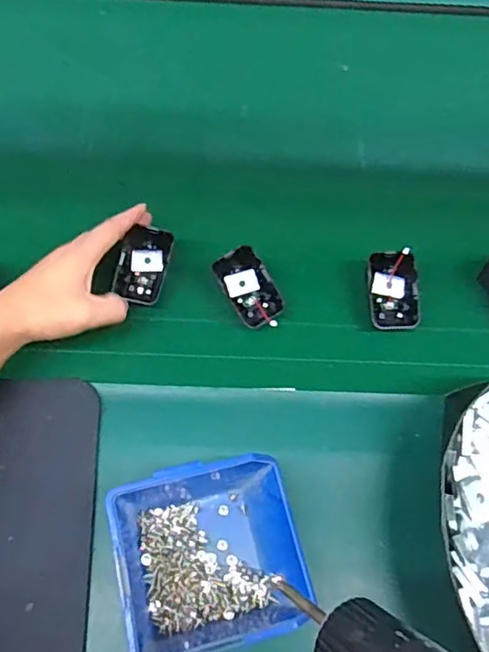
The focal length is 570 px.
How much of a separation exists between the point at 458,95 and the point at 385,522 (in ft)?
1.56

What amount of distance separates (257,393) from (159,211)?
0.21 meters

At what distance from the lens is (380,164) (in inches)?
23.61

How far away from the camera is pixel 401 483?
1.511ft

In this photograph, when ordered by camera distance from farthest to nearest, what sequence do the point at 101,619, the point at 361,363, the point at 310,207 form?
the point at 310,207
the point at 361,363
the point at 101,619

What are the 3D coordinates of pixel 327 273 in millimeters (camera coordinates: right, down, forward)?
(82, -52, 557)

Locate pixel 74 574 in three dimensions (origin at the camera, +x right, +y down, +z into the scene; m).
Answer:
(-0.125, 0.182, 0.418)

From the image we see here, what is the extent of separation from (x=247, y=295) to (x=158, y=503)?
0.634ft

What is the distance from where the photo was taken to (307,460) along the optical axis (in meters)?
0.47

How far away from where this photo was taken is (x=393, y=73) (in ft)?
2.13

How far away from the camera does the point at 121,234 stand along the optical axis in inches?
19.32

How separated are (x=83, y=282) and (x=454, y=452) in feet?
1.01

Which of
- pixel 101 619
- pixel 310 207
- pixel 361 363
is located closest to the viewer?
pixel 101 619

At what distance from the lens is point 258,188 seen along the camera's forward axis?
1.944 ft

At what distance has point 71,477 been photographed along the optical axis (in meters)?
0.44

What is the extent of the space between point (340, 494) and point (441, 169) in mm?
353

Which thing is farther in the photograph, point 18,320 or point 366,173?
point 366,173

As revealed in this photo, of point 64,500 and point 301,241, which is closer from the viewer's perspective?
point 64,500

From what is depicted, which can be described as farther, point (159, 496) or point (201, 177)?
point (201, 177)

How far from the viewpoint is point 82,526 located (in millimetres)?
430

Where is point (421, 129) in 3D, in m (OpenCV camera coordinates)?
(0.194, -0.215, 0.618)

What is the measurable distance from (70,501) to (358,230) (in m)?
0.37

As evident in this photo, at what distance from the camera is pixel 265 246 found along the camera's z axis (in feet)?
1.86
